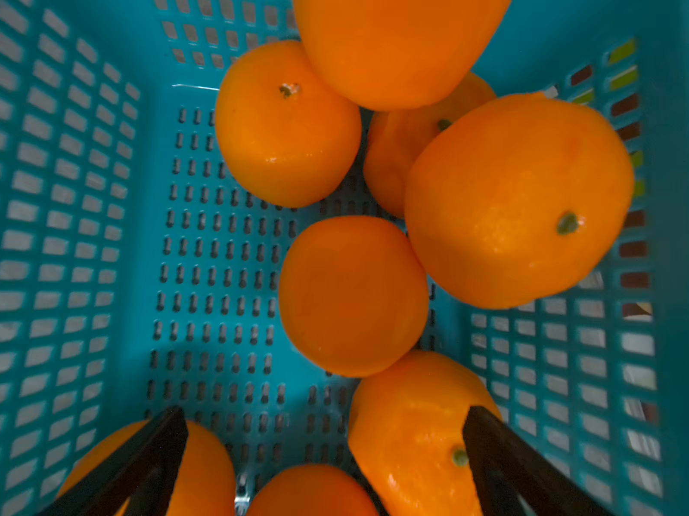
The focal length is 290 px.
Q1. Which direction, right or left, would a camera pan that heads toward the small green stem stub at <567, 224>?
A1. Right

Q2. Should the operator aim the camera further right or left to frame the teal basket at <97, 251> in the middle?
A2. Left

